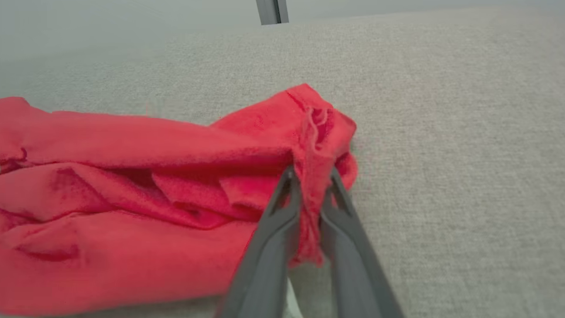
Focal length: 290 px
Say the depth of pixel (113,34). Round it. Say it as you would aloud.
seventy-two centimetres
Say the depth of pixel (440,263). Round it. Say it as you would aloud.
twelve centimetres
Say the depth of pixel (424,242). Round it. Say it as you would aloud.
thirteen centimetres
